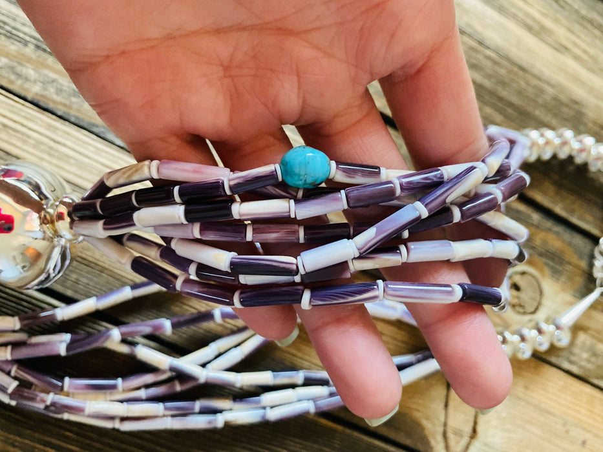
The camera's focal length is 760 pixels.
I'd like to know the distance between the spot at <412, 90> and the turquoise bead at <305, 167>. I need it in centimeters.
=> 4.2 cm.
What is the depth value of the turquoise bead at <305, 167> (centimeters)?
=> 15.9 cm.
Which is further off, the spot at <182, 226> or the spot at <477, 20>?
=> The spot at <477, 20>.
Straight-line distance, the spot at <85, 341> to the spot at <182, 226> (centimeters)?
=> 4.3 cm.
Give the depth of the spot at <412, 90> relative to the camera. I need it in centimeters.
=> 18.4 cm.
Guess how far the spot at <85, 341> is from the lens. I need it in centimeters.
=> 18.8 cm.
